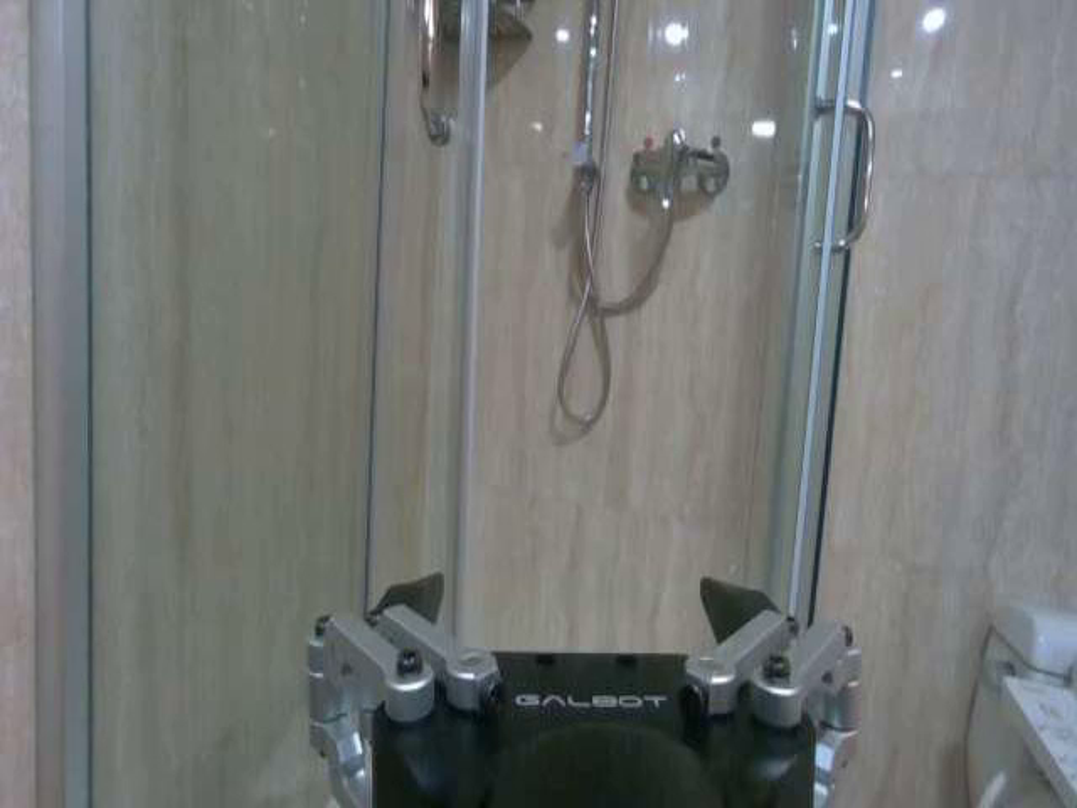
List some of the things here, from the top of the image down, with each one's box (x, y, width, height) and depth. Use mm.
glass shower enclosure: [35, 0, 838, 808], 1294 mm
white toilet: [966, 604, 111, 204], 873 mm

